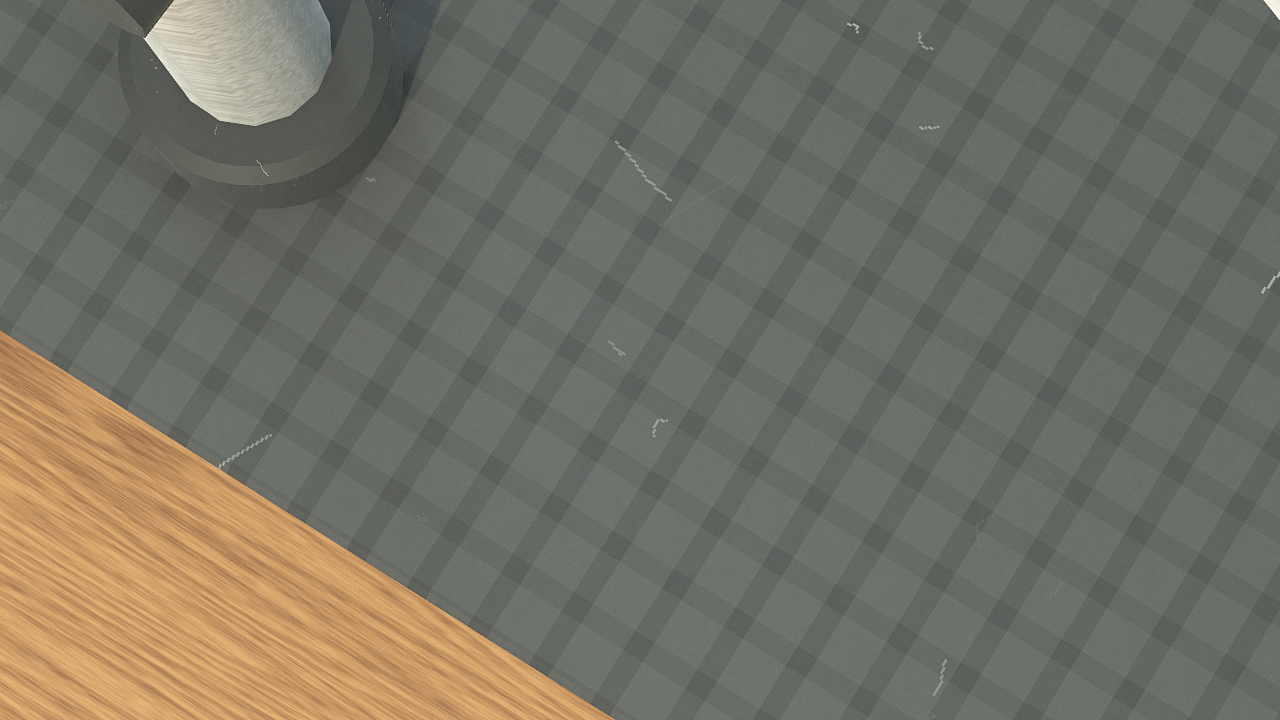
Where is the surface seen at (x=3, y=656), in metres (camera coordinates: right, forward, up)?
(-0.314, 1.288, -0.146)

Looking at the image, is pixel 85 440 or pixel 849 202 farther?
pixel 85 440

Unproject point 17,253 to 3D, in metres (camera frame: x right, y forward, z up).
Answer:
(-0.164, 0.687, 0.028)

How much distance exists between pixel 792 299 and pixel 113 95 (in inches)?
7.40

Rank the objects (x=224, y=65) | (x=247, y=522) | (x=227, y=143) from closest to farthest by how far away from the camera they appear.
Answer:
(x=224, y=65), (x=227, y=143), (x=247, y=522)

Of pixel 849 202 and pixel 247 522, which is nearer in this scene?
pixel 849 202

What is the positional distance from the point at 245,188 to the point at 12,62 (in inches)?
3.30

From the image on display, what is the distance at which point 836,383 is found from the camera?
677mm

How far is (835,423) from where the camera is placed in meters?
0.675

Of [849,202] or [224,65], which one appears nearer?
[224,65]

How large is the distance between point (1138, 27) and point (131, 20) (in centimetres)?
29.5

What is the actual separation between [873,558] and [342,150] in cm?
17.0

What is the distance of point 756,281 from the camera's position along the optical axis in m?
0.681

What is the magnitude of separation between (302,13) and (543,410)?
0.126 m

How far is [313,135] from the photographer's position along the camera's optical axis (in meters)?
0.654

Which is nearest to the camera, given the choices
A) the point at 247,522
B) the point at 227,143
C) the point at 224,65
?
the point at 224,65

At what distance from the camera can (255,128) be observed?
0.655 metres

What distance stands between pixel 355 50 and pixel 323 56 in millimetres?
12

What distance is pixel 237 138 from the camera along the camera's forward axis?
2.148ft

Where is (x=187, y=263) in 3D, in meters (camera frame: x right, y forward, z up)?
(-0.119, 0.686, 0.025)

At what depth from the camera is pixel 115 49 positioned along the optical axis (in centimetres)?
69.5

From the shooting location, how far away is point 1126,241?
26.80 inches

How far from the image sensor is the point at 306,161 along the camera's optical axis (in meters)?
0.655
